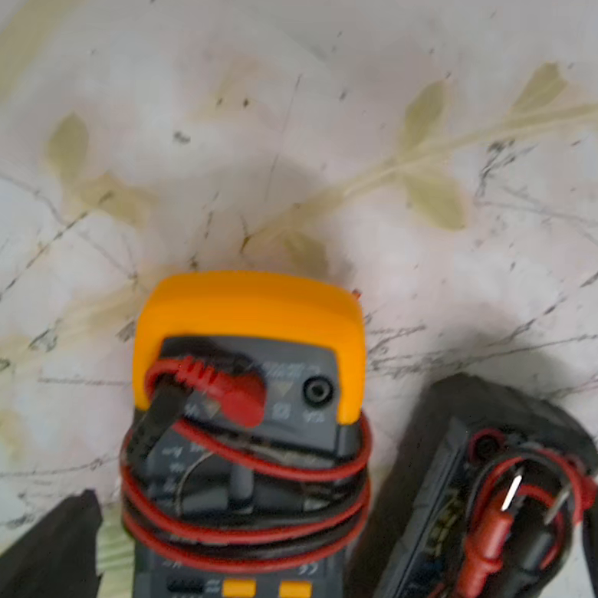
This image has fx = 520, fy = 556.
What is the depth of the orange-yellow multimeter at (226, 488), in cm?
14.6
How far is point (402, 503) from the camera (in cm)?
20.5
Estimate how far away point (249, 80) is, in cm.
16.6
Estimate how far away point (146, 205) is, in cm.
16.7
